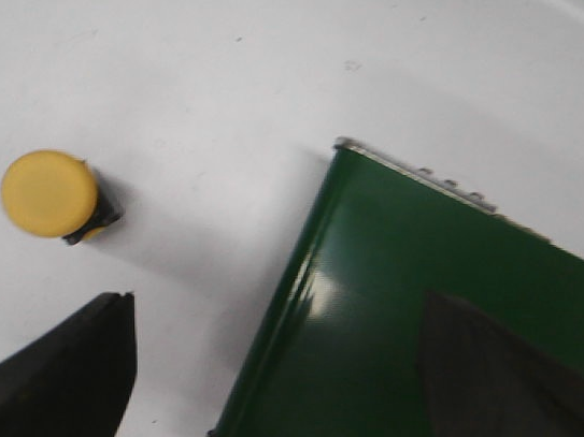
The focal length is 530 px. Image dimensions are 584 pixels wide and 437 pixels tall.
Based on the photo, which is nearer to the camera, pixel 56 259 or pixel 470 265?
pixel 470 265

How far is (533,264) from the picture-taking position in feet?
0.843

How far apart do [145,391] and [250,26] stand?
0.725ft

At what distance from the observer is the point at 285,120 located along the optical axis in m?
0.316

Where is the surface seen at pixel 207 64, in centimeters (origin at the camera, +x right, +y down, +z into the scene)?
(-5.1, -9.1, 31.1)

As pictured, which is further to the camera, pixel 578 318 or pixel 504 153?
pixel 504 153

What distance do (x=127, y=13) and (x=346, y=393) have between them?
0.794 feet

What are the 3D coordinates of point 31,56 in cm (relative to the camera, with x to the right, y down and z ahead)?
(-14.8, -9.2, 29.7)

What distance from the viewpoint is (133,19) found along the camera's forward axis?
0.307 meters

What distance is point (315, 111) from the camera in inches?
12.57

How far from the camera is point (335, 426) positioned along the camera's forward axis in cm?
24.0

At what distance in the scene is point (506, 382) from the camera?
3.40 inches

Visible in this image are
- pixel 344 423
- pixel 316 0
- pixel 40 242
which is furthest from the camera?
pixel 316 0

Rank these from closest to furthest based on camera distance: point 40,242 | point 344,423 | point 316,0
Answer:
1. point 344,423
2. point 40,242
3. point 316,0

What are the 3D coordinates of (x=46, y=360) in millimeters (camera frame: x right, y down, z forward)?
(-38, 22, 83)

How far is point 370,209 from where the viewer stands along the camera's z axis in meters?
0.247

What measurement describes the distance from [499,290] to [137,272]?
0.629 ft

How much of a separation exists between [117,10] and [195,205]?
0.123m

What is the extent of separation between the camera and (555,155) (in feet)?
1.117

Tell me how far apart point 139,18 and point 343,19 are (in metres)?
0.123

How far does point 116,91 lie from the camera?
30.3 cm

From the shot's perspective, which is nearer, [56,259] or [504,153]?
[56,259]

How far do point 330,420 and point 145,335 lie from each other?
11.8 centimetres
